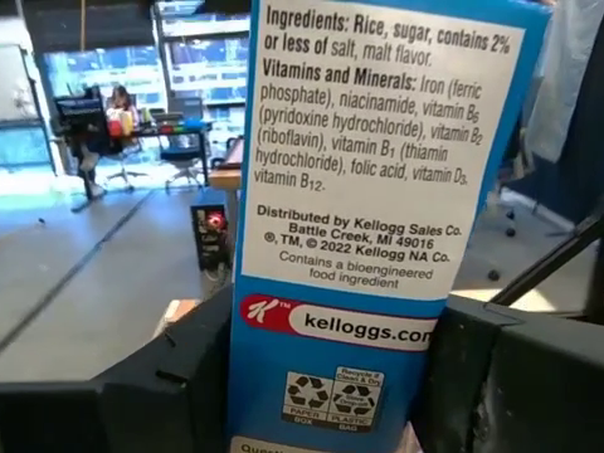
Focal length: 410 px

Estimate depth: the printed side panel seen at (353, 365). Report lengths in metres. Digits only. 0.077
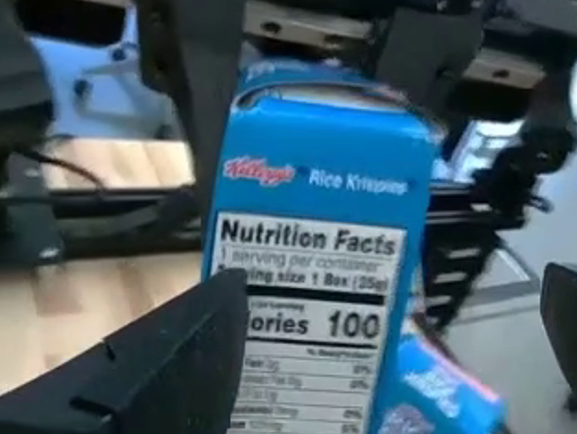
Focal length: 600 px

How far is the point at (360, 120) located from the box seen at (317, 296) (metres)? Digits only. 0.040
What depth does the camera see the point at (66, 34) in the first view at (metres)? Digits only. 3.946
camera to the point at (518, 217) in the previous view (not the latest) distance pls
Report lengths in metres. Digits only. 3.441
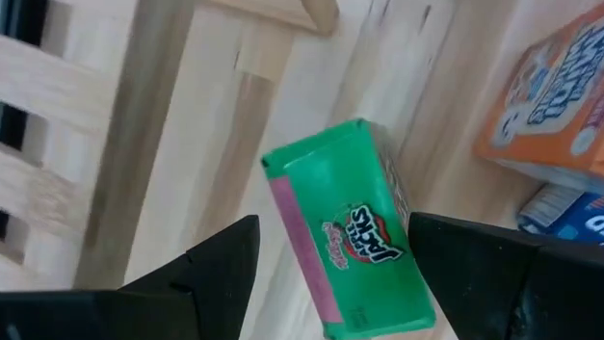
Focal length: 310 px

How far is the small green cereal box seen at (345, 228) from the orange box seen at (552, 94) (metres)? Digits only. 0.107
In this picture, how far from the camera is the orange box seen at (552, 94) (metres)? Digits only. 0.129
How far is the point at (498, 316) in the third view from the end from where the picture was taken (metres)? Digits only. 0.068
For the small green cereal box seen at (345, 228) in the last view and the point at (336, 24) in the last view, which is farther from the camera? point at (336, 24) in the last view
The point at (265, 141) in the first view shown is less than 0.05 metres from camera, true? No
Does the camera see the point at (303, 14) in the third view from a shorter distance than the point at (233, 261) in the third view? No
